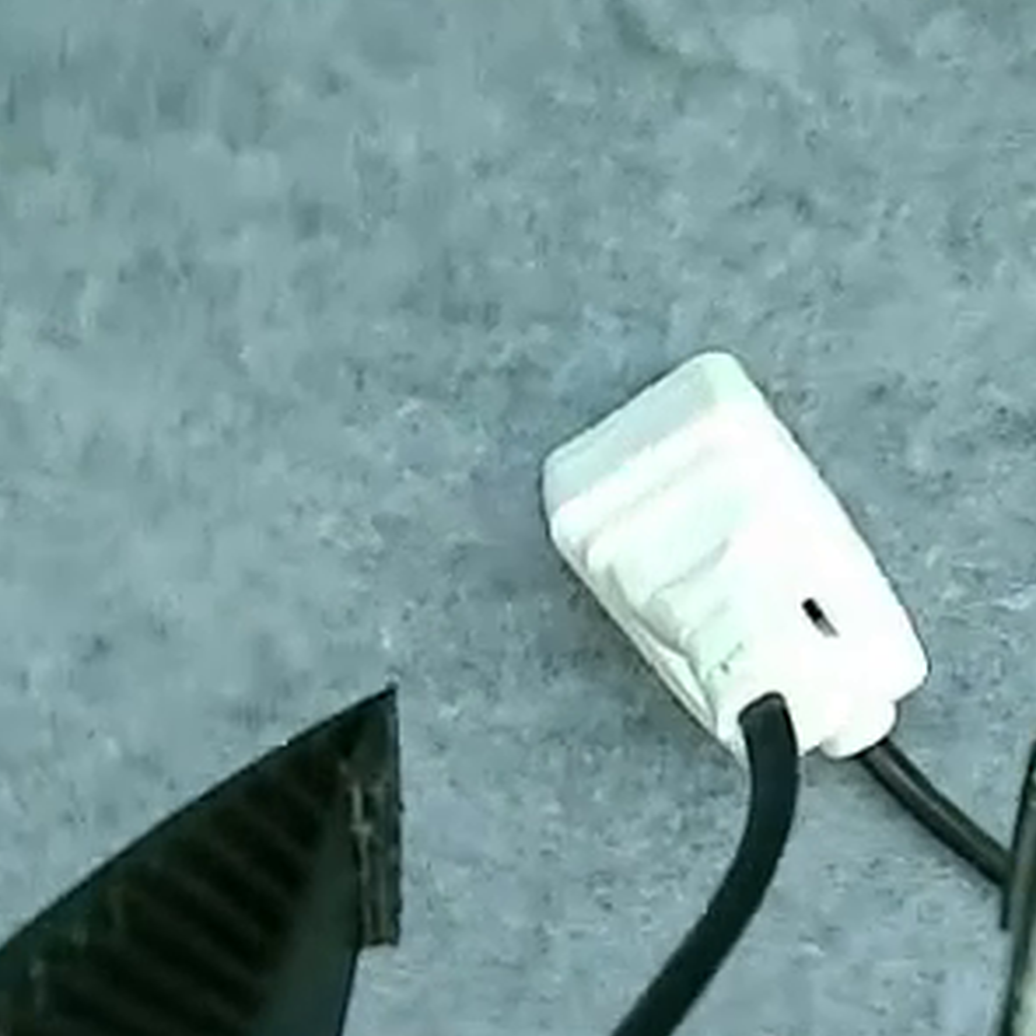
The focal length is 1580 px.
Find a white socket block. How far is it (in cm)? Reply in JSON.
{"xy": [740, 558], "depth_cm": 19.0}
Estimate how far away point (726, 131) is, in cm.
19.4
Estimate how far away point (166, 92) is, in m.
0.193
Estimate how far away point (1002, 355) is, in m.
0.204
